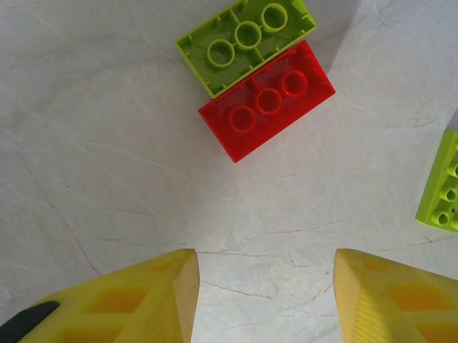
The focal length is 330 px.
At what distance from the camera does the green brick at (263, 24) appear, in centimeters? Leave out the unit.

15.9

Does the green brick at (263, 24) surpass 1.7 centimeters in width? Yes or no?

Yes.

The green brick at (263, 24), length end to end, in centimeters? Leave out the unit.

6.4

